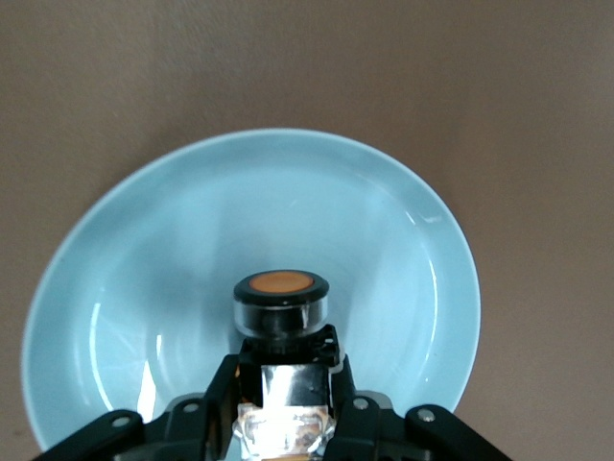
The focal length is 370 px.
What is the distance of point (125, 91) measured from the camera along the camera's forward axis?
13.3 cm

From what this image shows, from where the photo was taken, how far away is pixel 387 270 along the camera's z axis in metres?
0.17

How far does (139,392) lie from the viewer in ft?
0.51

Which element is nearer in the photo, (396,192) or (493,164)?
(396,192)

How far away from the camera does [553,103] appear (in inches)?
7.14

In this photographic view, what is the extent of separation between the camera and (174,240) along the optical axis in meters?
0.14

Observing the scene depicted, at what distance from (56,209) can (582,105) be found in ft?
0.80

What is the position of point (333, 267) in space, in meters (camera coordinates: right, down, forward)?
(0.010, 0.015, 0.166)

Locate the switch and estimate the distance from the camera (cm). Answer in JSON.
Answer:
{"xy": [280, 305], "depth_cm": 12.7}

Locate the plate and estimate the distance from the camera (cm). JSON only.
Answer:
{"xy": [174, 250], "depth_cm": 14.5}

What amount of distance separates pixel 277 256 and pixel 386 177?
0.184 feet

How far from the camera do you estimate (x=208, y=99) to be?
0.14 m

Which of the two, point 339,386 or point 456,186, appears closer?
point 339,386

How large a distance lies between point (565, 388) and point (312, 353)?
193 millimetres

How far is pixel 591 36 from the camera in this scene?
178 millimetres

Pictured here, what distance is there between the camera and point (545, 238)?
199 mm

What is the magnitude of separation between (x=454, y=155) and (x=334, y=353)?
10.6cm

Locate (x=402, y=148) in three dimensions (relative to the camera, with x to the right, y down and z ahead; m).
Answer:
(0.041, -0.039, 0.166)

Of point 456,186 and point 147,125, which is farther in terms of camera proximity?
point 456,186
